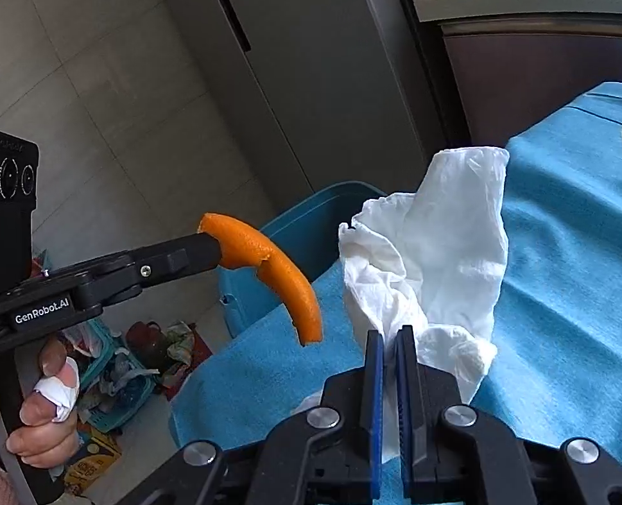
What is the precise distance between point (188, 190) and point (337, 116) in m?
0.78

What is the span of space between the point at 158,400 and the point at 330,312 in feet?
4.38

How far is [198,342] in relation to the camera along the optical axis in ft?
4.86

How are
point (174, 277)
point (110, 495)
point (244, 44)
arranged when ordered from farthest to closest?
point (110, 495), point (244, 44), point (174, 277)

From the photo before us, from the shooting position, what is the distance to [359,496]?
6.5 cm

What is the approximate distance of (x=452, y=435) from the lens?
0.229 feet

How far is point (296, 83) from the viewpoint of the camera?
86.4 cm

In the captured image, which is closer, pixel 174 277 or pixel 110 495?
pixel 174 277

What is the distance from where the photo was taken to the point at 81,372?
1.10m

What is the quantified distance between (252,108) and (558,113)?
1.00m

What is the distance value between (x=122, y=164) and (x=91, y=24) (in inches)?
20.18

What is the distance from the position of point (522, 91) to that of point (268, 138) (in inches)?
32.50

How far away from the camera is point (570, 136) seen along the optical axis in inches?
9.65

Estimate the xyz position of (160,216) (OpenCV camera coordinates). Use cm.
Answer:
(-56.1, -12.8, 138.4)

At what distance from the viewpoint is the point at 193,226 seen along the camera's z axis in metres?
1.46

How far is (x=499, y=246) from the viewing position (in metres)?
0.12

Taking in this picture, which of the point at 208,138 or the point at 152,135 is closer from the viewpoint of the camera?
the point at 152,135

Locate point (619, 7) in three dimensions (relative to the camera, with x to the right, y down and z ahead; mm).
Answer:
(370, -316, 308)

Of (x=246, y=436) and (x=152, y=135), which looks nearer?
(x=246, y=436)

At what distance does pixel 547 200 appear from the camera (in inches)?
8.26

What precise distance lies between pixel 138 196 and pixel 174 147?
0.21m

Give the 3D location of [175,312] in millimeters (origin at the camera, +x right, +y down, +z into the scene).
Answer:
(-556, 239, 1528)

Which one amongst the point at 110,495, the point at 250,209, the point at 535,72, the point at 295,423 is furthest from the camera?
the point at 250,209
